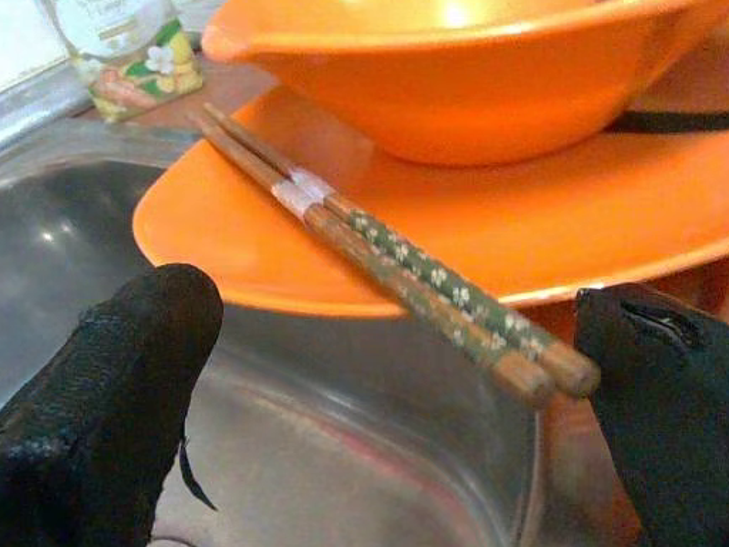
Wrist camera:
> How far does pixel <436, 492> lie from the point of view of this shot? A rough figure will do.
The camera is 28 cm from pixel <436, 492>.
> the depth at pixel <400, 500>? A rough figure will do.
Roughly 29 cm from the viewpoint.
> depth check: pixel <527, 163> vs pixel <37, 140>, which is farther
Pixel <37, 140> sits farther back.
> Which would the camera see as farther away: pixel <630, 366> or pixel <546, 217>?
Pixel <546, 217> is the farther one.
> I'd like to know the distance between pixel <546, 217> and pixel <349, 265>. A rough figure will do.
roughly 5 cm
